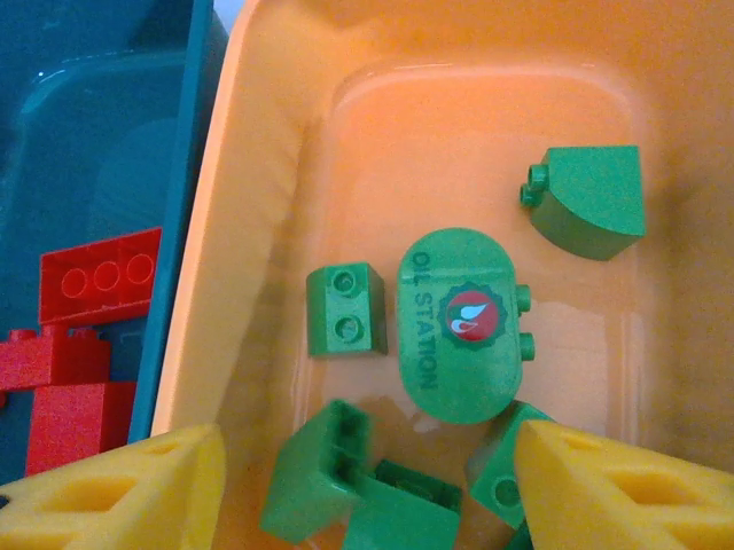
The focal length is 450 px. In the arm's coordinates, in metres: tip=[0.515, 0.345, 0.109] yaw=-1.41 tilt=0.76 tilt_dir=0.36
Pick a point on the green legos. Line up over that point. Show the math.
Green legos: at (459, 327)
Going straight down, the gripper lands at: (408, 427)
Error right in the picture ≈ 0.020 m
Error up in the picture ≈ 0.032 m
Picture right, in the arm's axes = (cos(yaw), sin(yaw)) = (cos(-1.41), sin(-1.41)) = (0.160, -0.987)
Picture up, in the arm's axes = (-sin(yaw), cos(yaw)) = (0.987, 0.160)
Move = error right × picture right + error up × picture up = 0.020 × (0.160, -0.987) + 0.032 × (0.987, 0.160) = (0.035, -0.015) m
Goal = tip + move = (0.515, 0.345) + (0.035, -0.015) = (0.550, 0.330) m
Length of the move = √(0.035² + (-0.015)²) = 0.038 m
Lined up to begin with (within 0.02 m)? 0.038 ≥ 0.02, so no
